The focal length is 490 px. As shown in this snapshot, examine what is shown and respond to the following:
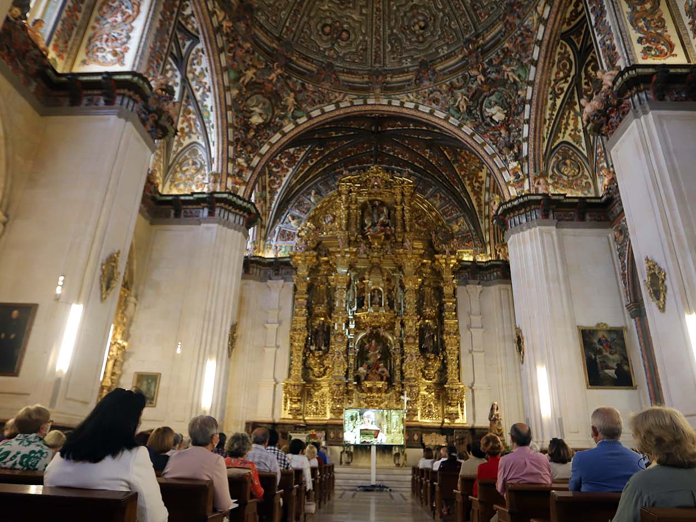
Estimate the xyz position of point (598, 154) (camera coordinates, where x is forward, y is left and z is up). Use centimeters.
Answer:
(1319, -666, 281)

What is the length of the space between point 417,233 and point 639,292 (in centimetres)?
949

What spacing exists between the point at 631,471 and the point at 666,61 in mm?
8318

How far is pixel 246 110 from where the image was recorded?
1467 centimetres

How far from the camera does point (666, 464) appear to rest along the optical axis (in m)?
2.30

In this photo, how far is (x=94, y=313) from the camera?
796 cm

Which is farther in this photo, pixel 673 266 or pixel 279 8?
pixel 279 8

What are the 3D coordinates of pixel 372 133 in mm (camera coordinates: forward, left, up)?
(18661, -920, 4794)

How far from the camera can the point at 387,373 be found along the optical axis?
59.0ft

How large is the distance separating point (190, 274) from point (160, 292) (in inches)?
33.9

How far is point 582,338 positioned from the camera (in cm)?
1185

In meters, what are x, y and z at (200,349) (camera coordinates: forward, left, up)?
(11.94, 3.62, -2.17)

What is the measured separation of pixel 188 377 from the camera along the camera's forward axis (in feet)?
38.1

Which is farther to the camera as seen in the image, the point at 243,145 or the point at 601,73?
the point at 243,145

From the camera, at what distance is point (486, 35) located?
14663 millimetres

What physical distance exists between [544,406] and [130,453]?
1112 centimetres

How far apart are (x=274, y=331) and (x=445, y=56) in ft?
36.6

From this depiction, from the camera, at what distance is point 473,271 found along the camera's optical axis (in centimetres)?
1925

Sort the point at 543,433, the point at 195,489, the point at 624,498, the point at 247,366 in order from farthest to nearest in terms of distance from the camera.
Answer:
the point at 247,366
the point at 543,433
the point at 195,489
the point at 624,498

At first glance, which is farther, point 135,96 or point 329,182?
point 329,182

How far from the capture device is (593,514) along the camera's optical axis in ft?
10.00

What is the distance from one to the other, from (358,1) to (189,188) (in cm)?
798

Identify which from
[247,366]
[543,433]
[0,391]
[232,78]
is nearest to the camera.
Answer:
[0,391]
